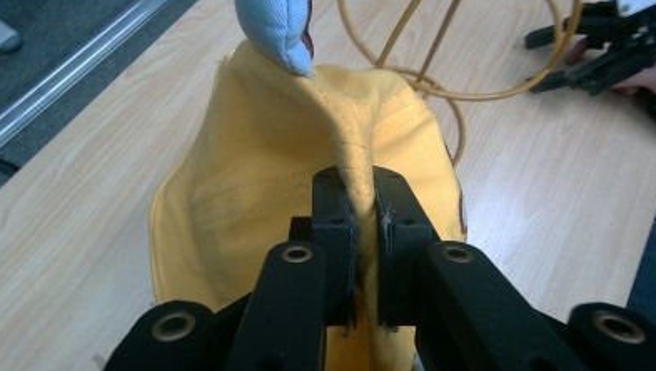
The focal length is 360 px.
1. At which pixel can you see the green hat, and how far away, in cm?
I'd need a view that shows the green hat, and this one doesn't.
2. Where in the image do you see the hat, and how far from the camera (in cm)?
(286, 167), 14.9 cm
